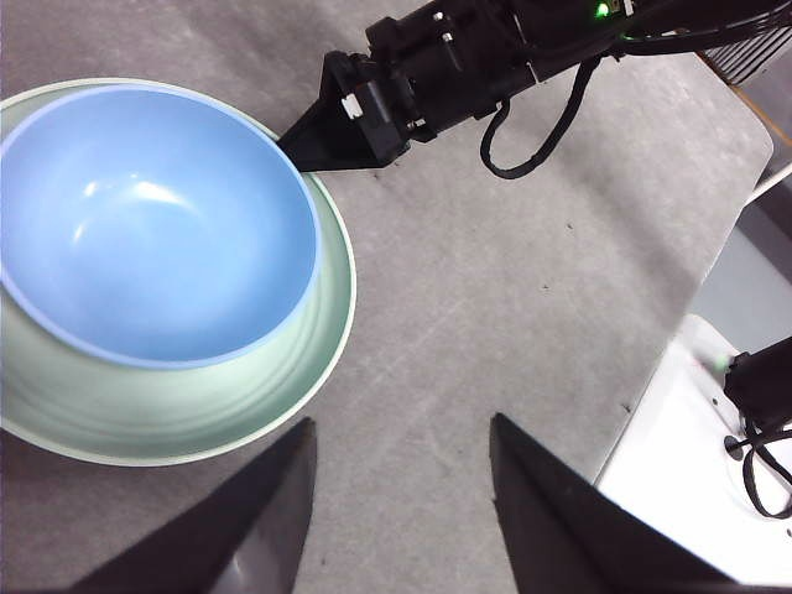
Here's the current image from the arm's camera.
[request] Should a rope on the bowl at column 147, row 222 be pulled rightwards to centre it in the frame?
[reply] yes
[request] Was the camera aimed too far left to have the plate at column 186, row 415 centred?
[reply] no
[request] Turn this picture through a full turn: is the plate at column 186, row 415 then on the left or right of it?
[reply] left
